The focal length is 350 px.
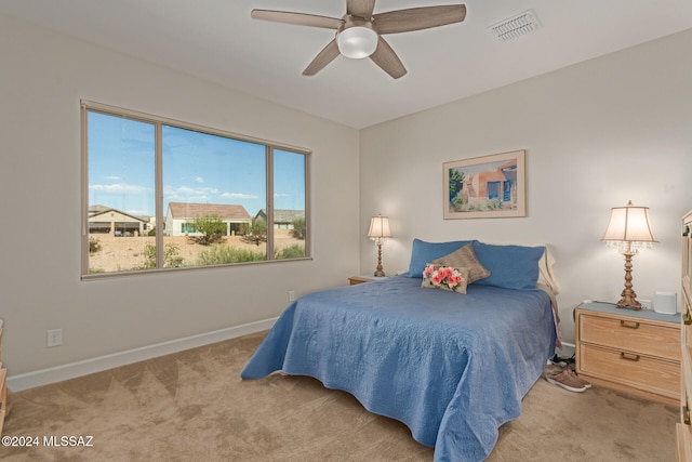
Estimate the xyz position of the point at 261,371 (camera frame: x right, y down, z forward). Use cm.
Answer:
(-64, 106, 264)

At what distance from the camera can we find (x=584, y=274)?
3.07 metres

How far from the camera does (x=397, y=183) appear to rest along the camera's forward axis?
4.60m

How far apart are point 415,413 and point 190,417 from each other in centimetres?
136

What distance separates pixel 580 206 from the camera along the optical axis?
3117mm

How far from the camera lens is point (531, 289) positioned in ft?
9.53

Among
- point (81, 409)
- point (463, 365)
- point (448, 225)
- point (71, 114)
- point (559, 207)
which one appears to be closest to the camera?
point (463, 365)

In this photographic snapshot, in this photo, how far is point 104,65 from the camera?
2861 mm

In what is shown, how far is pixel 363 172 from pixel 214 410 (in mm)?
3617

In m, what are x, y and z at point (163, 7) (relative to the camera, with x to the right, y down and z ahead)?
(-1.22, -1.50, 2.34)

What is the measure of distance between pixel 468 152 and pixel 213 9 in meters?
2.80

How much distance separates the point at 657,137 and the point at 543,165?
829 millimetres

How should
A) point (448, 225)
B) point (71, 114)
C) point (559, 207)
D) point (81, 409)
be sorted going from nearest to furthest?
point (81, 409)
point (71, 114)
point (559, 207)
point (448, 225)

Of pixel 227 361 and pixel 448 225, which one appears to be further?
pixel 448 225

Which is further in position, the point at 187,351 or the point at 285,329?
the point at 187,351

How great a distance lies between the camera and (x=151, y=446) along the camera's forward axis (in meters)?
1.85

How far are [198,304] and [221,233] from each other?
2.52ft

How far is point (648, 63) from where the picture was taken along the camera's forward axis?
2.78 m

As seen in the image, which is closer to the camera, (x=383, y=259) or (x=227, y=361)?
(x=227, y=361)

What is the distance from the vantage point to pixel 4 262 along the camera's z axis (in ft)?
7.97

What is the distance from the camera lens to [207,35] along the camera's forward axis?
2668 mm

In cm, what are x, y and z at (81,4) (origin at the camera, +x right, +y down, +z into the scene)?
(-177, -152, 234)

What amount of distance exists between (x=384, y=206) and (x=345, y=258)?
91 centimetres
